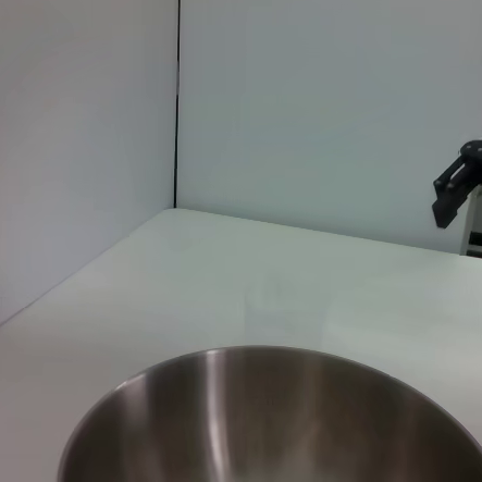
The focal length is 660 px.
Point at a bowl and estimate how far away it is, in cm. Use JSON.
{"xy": [251, 413], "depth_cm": 42.3}
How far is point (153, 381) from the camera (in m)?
0.396
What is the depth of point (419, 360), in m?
0.596
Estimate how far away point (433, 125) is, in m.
0.804
